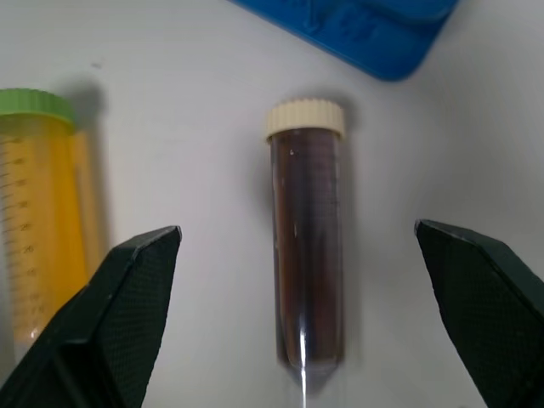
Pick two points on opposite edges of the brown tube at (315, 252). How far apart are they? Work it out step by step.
True size ≈ 2.6 cm
Edge pixels: (274, 252), (342, 252)
Size in the image = 342 − 274 = 68 px
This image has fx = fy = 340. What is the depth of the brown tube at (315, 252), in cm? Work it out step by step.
Distance = focal length × true size ÷ size in the image = 340 × 2.6 ÷ 68 = 13.0 cm
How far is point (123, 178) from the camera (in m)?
0.155
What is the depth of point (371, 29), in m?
0.151
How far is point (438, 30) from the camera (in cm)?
15.2
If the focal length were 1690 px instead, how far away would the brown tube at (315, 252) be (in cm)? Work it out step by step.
Distance = focal length × true size ÷ size in the image = 1690 × 2.6 ÷ 68 = 64.6 cm
